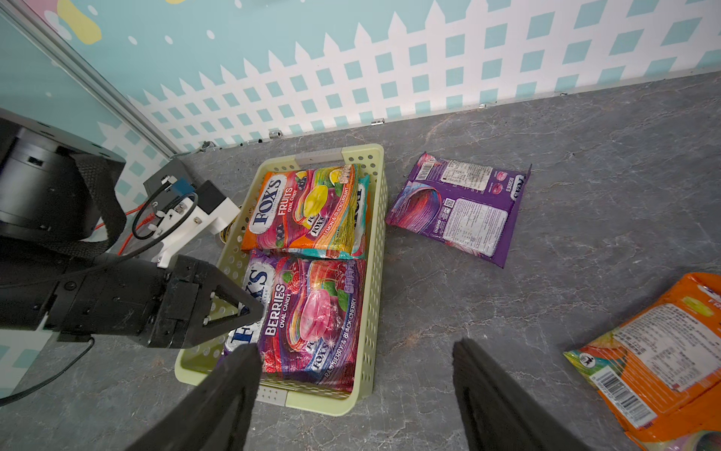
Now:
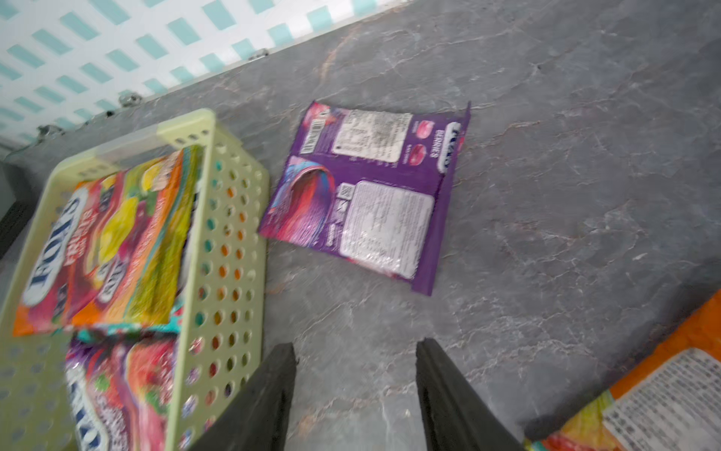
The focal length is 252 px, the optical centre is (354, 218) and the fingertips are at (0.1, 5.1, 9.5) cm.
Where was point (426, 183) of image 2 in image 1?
[503, 204]
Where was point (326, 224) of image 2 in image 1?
[435, 220]
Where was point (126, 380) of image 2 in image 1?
[308, 275]
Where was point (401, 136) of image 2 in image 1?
[487, 178]
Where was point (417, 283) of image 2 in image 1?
[495, 260]
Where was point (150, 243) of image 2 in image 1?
[342, 210]
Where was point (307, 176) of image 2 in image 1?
[422, 192]
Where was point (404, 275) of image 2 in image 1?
[486, 254]
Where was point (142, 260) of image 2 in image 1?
[338, 218]
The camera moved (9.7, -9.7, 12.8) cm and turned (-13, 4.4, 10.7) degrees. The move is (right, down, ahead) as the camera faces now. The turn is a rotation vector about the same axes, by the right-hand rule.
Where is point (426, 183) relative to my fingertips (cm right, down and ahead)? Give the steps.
In image 1: (503, 204)
Lens distortion: small
With the camera's turn undone = (503, 204) rotated by (13, -4.4, -10.7) degrees = (474, 121)
Disparity in y = 121 - 183 = -62 px
Pixels from centre = 121 - 218 = -97 px
Depth = (focal length · move down - pixels from centre · move ahead) / disparity = (252 · (-9.7) - (-97) · 12.8) / (-62) = (-2444.4 - (-1241.6)) / (-62) = -1202.8 / (-62) = 19.4 cm
Right of the camera ≈ 5.5 cm
Down from the camera ≈ -2.5 cm
From the fingertips = (right, down, depth) - fingertips = (5.5, -2.5, 19.4) - (0.1, 5.1, 9.5) = (5.4, -7.6, 9.9) cm
Between the fingers? no
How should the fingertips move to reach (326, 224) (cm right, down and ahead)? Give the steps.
In image 1: (435, 220)
Lens distortion: small
With the camera's turn undone = (435, 220) rotated by (13, -4.4, -10.7) degrees = (410, 149)
Disparity in x = 410 - 326 = 84 px
Pixels from centre = 410 - 354 = 56 px
Depth = (focal length · move right - pixels from centre · move ahead) / disparity = (252 · 9.7 - 56 · 12.8) / 84 = (2444.4 - 716.8) / 84 = 1727.6 / 84 = 20.6 cm
Right of the camera = (x - centre x) · depth / focal length = (326 - 354) · 20.6 / 252 = -2.3 cm
Down from the camera = (y - centre y) · depth / focal length = (224 - 218) · 20.6 / 252 = 0.5 cm
From the fingertips = (right, down, depth) - fingertips = (-2.3, 0.5, 20.6) - (0.1, 5.1, 9.5) = (-2.4, -4.6, 11.1) cm
Between the fingers? no
